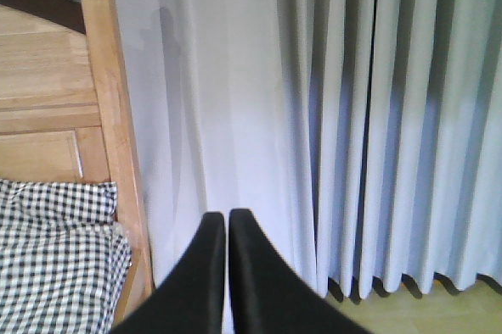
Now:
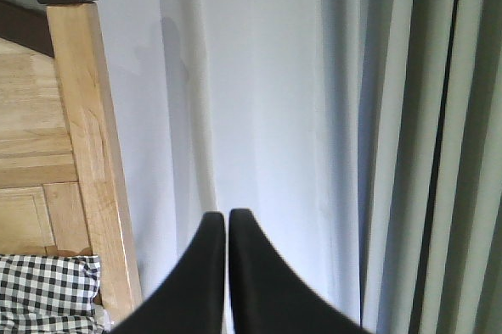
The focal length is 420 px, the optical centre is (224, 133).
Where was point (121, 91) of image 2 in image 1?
[130, 63]
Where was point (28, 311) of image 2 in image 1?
[65, 219]
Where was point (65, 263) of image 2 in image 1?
[91, 187]
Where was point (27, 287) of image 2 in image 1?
[64, 203]
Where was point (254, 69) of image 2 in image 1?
[228, 45]
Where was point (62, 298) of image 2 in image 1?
[89, 211]
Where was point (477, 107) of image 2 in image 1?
[398, 75]
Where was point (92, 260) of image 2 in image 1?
[110, 186]
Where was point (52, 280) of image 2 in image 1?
[81, 199]
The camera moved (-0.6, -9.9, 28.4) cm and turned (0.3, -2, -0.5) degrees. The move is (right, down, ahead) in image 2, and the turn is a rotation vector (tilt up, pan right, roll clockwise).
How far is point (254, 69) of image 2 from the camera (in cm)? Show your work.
In image 1: (228, 45)
Lens distortion: small
With the camera's turn undone = (228, 45) rotated by (-0.3, 2, 0.5) degrees = (243, 47)
Shift in y = 47 - 69 = -22 px
Pixels from centre = 47 - 133 = -86 px
Depth = (focal length * move down - pixels from centre * move ahead) / shift = (420 * (-9.9) - (-86) * 28.4) / (-22) = (-4158 - (-2442.4)) / (-22) = -1715.6 / (-22) = 78.0 cm
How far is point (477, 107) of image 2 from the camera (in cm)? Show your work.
In image 1: (398, 75)
Lens distortion: small
With the camera's turn undone = (398, 75) rotated by (-0.3, 2, 0.5) degrees = (416, 78)
Shift in x = 416 - 477 = -61 px
Pixels from centre = 416 - 224 = 192 px
Depth = (focal length * move right - pixels from centre * move ahead) / shift = (420 * (-0.6) - 192 * 28.4) / (-61) = (-252 - 5452.8) / (-61) = -5704.8 / (-61) = 93.5 cm
